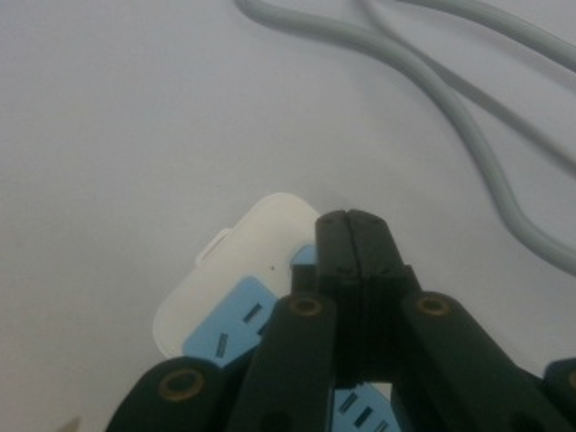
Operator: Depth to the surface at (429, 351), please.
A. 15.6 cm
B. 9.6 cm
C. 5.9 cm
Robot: C.
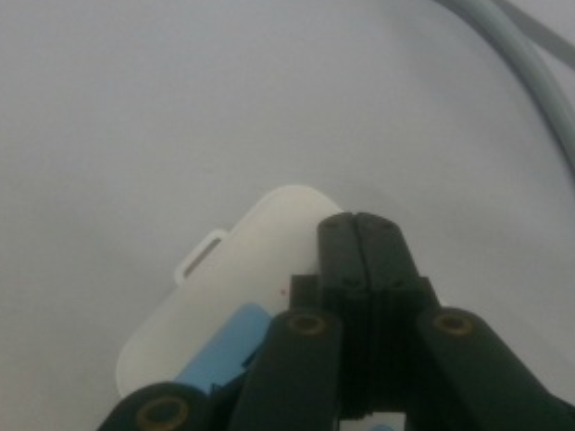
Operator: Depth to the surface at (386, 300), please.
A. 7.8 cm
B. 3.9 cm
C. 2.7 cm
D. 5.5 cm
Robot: A.
